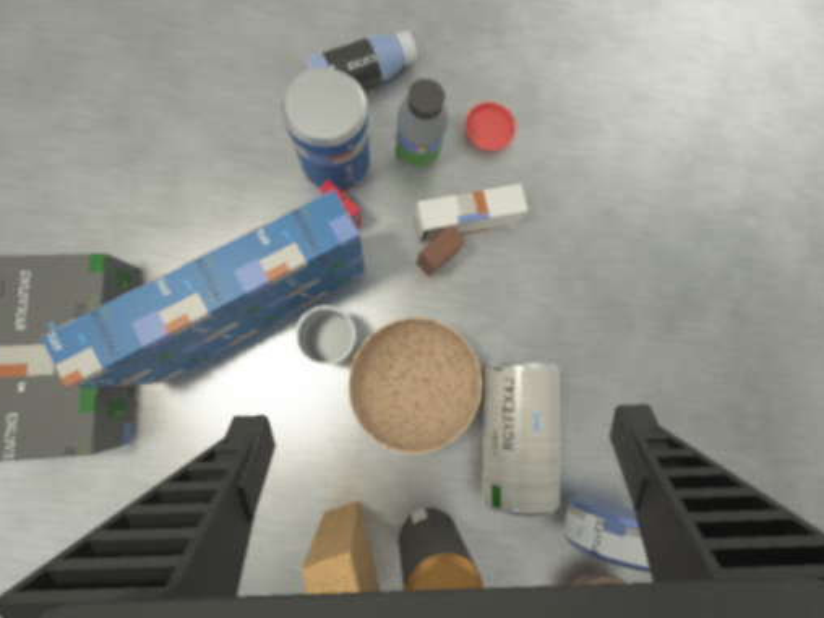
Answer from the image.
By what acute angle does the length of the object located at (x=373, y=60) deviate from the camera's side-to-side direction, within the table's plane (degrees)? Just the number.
25
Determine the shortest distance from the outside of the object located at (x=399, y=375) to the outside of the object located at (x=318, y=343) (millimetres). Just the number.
5
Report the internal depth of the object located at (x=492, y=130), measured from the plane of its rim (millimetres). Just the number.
9
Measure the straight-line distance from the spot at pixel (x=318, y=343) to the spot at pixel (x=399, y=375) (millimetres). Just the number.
81
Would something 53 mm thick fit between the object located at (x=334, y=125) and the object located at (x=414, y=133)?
No
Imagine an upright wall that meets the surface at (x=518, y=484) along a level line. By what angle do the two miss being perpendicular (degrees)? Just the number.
18
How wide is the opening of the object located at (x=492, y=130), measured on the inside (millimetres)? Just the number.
49
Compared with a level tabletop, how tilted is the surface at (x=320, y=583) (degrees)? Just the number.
0
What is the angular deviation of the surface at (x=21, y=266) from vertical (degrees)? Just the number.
90
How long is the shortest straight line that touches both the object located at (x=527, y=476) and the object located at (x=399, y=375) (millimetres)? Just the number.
9
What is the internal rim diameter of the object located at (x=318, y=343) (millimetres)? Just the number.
45
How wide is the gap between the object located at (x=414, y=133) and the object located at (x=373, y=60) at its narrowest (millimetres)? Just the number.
54
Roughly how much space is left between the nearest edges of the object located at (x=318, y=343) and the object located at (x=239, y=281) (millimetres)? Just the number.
14
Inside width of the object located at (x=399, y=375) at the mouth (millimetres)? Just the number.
109
